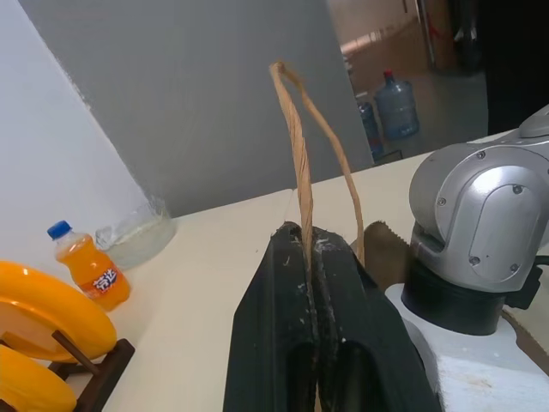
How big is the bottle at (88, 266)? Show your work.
Physical size ≈ 14.8 cm
Endpoints: (54, 225), (119, 303)
Size in pixels = √((119 − 54)² + (303 − 225)²) = 102 px
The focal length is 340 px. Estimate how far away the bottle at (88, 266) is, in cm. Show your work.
Depth = focal length × physical size ÷ size in pixels = 340 × 14.8 ÷ 102 = 49.3 cm
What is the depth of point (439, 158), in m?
0.18
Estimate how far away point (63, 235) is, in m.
0.48
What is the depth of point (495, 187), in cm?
15.3
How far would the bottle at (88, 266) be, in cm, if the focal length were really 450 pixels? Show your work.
Depth = focal length × physical size ÷ size in pixels = 450 × 14.8 ÷ 102 = 65.3 cm
